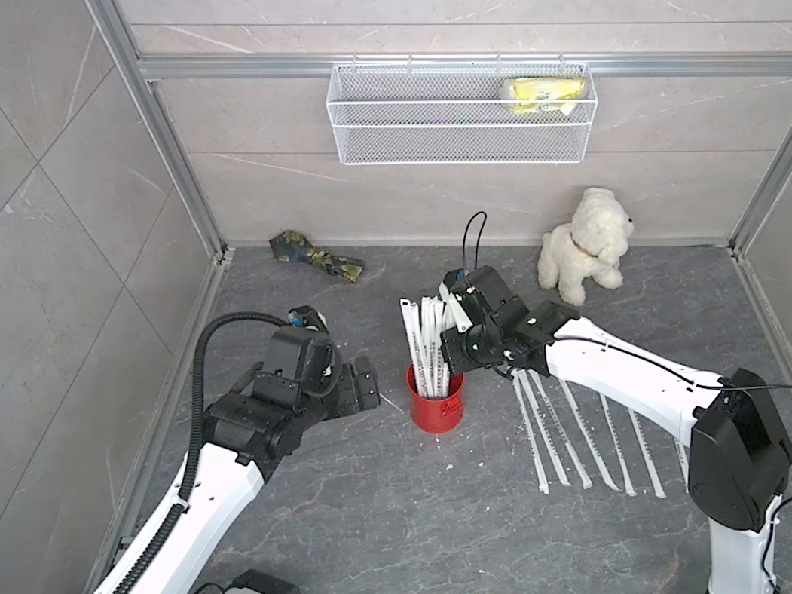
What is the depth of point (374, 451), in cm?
92.8
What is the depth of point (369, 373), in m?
0.706
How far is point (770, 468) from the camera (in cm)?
51.3
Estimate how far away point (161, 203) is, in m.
1.069
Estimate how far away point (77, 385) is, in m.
0.816
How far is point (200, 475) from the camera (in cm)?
48.7
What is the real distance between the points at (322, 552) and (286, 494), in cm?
11.3
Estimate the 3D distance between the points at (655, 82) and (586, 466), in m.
0.681
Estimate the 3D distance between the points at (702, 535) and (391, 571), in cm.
47.4
